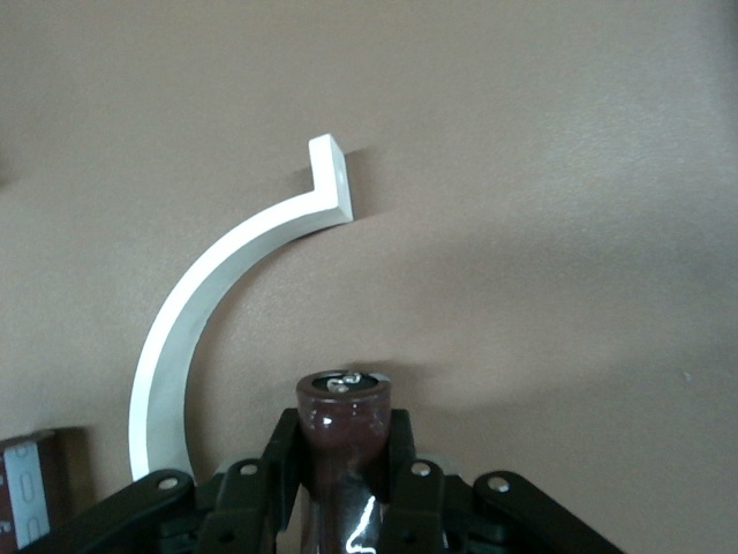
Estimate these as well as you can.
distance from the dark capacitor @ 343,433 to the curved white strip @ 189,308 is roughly 7cm
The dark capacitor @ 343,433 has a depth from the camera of 13cm.
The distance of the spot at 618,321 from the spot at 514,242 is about 5cm.
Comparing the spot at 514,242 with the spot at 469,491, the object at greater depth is the spot at 514,242.
